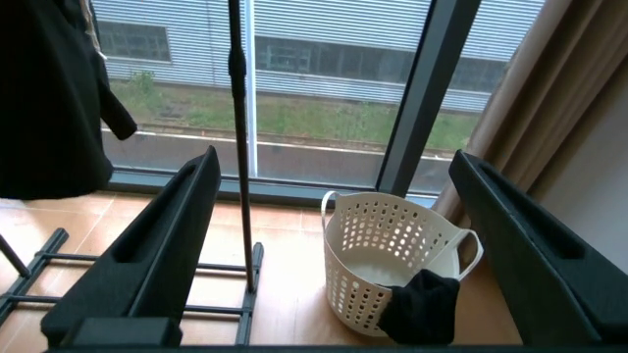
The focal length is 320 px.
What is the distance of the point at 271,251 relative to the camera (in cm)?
125.6

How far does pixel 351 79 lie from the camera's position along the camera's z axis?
1202 millimetres

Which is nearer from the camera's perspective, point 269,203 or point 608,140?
point 608,140

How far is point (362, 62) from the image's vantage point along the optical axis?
1.18 meters

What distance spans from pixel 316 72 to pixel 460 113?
0.59 m

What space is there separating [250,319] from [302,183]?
63.8 centimetres

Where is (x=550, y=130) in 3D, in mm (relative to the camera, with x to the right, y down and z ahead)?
(734, -143, 956)

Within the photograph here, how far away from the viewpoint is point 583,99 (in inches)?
35.28

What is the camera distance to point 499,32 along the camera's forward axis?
1.10 m

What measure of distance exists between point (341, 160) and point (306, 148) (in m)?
0.17

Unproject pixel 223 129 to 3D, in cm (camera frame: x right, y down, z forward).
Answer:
(-37.8, -20.4, 136.1)

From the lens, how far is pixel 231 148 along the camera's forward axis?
140.8 cm

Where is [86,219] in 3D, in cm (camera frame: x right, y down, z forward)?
(-89.7, 16.7, 125.3)

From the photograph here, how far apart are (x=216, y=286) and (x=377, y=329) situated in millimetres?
567

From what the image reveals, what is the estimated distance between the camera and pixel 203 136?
138.1 centimetres

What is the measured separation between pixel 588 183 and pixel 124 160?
5.894ft

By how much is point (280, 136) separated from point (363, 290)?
73.2 cm

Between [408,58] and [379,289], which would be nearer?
[379,289]

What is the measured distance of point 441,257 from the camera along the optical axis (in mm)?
1048

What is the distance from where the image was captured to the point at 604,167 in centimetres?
92.7

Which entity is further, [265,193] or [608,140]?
[265,193]
